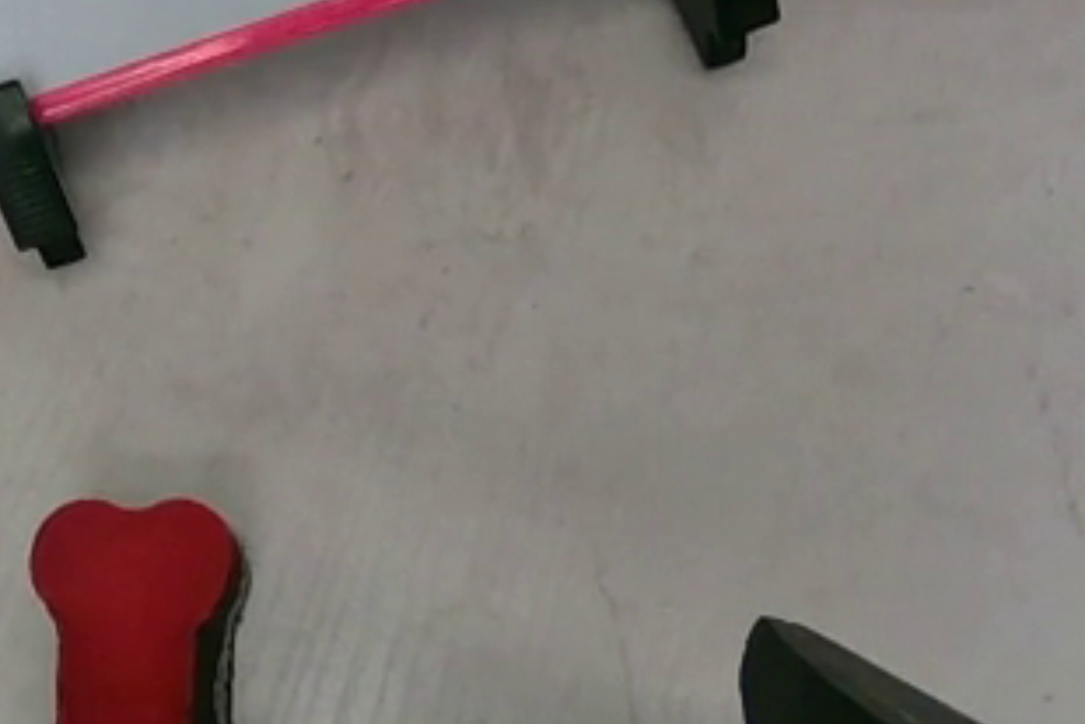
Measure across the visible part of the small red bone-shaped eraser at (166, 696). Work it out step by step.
Real size ≈ 3.3 cm
Edge pixels: (57, 694), (228, 698)
Size in the image = √((228 - 57)² + (698 - 694)²) = 171 px
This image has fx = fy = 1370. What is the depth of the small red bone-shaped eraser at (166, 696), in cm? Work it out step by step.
Depth = focal length × real size / size in the image = 1370 × 3.3 / 171 = 26.4 cm
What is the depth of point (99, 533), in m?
0.257
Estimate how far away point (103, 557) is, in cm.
25.5
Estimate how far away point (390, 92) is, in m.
0.293
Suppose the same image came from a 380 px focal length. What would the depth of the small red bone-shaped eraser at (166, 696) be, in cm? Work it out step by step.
Depth = focal length × real size / size in the image = 380 × 3.3 / 171 = 7.3 cm
